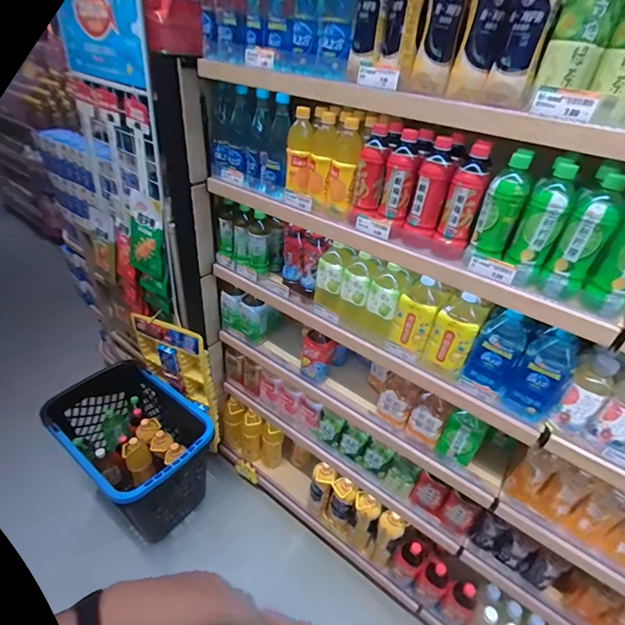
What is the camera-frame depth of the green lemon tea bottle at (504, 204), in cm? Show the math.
Opposite edges: (525, 148), (480, 257)
Real size parallel to the image plane ≈ 21.4 cm
Size in the image = √((525 - 480)² + (257 - 148)²) = 118 px
Focal length ≈ 380 px
Distance from the camera = focal length · real size / size in the image = 380 · 21.4 / 118 = 68.9 cm
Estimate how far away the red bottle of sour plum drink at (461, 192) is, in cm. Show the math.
Opposite edges: (484, 139), (443, 257)
Real size parallel to the image plane ≈ 24.1 cm
Size in the image = √((484 - 443)² + (257 - 139)²) = 125 px
Distance from the camera = focal length · real size / size in the image = 380 · 24.1 / 125 = 73.3 cm
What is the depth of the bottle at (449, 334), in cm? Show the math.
Opposite edges: (471, 294), (435, 370)
Real size parallel to the image plane ≈ 19.0 cm
Size in the image = √((471 - 435)² + (370 - 294)²) = 84 px
Distance from the camera = focal length · real size / size in the image = 380 · 19.0 / 84 = 86.0 cm
